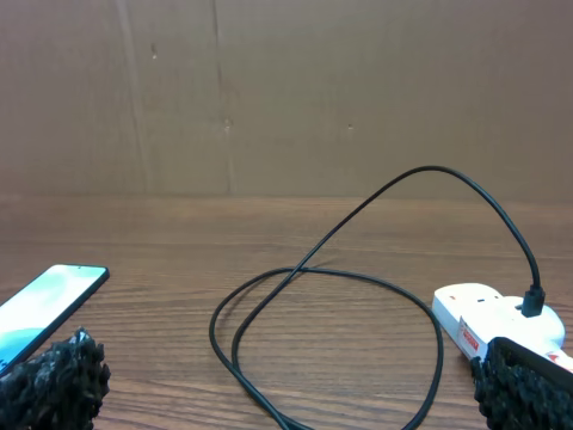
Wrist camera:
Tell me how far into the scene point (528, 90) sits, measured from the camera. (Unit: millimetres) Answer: ~525mm
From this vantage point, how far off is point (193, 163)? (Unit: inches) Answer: ~25.1in
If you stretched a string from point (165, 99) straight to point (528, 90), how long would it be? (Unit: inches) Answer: ~20.8in
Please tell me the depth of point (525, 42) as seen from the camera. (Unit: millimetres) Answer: ~501mm
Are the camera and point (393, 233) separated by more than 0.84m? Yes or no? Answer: no
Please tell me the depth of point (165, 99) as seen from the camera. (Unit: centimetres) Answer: ~60.1cm
